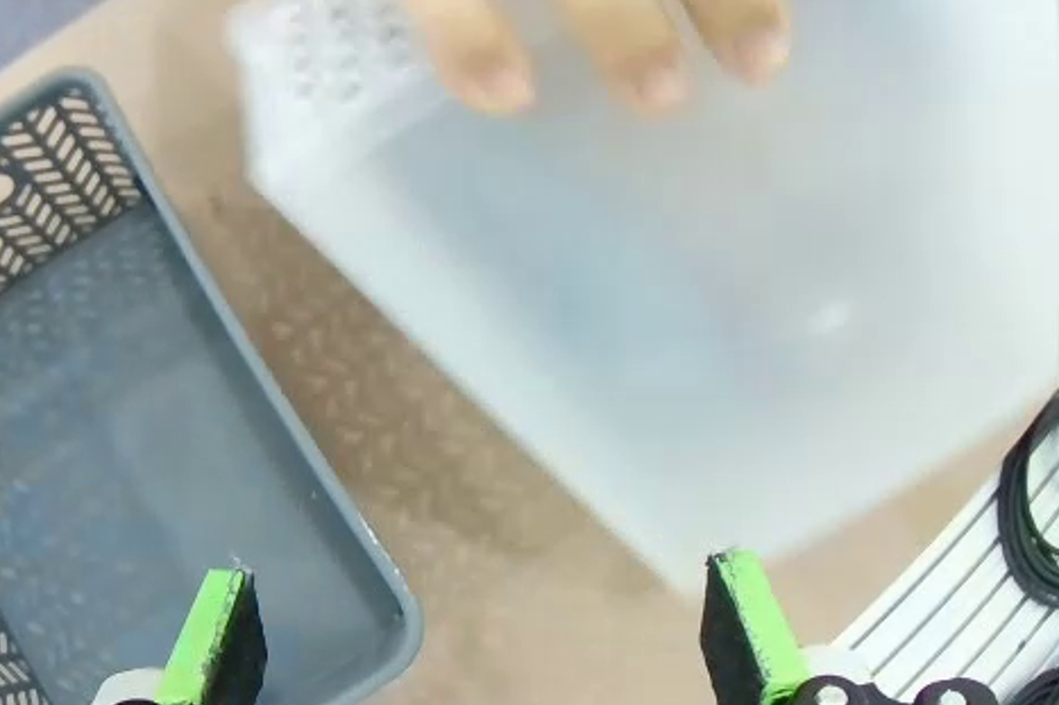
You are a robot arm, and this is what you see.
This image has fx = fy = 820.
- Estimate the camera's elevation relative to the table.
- Roughly 425 mm.
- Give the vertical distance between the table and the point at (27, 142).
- Roughly 101 mm.
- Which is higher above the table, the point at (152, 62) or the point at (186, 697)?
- The point at (186, 697).
